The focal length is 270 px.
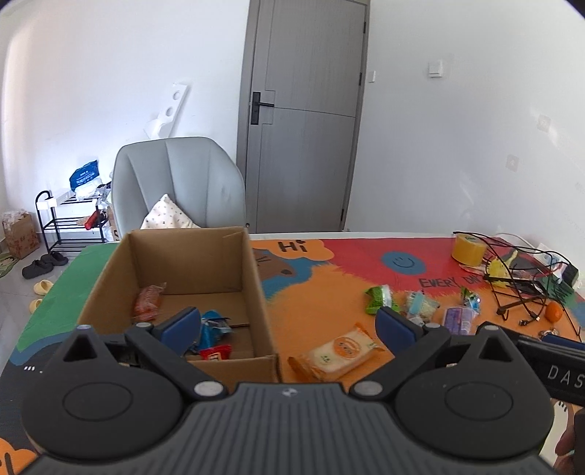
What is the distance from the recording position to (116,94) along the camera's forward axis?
1366mm

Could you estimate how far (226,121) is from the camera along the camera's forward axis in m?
1.644

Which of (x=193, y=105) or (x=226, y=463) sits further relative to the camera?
(x=193, y=105)

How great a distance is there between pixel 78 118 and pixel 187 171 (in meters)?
1.427

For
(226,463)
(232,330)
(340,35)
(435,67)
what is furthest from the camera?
(340,35)

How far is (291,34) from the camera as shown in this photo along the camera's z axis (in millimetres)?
1435

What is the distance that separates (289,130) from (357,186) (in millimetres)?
637

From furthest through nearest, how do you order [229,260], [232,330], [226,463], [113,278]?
[229,260] → [232,330] → [113,278] → [226,463]

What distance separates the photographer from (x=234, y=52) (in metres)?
1.429

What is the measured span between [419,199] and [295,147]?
3.155ft

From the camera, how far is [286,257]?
474 mm

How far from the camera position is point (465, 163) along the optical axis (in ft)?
2.938

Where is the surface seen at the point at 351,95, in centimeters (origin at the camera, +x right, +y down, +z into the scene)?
(44.7, -107.4, 170.8)

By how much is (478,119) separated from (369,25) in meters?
1.299

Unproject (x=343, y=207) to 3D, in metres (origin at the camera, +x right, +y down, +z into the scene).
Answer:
(0.432, -0.293, 2.113)

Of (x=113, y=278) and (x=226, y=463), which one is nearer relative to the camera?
(x=226, y=463)

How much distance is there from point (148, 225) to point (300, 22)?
1678 mm

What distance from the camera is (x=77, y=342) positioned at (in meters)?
0.068

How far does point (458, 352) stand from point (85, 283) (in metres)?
0.464

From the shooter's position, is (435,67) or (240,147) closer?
(435,67)

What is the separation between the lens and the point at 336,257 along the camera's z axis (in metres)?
0.493

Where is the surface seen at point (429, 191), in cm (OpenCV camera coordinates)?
(65.9, -25.0, 114.4)

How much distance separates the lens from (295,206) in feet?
6.665
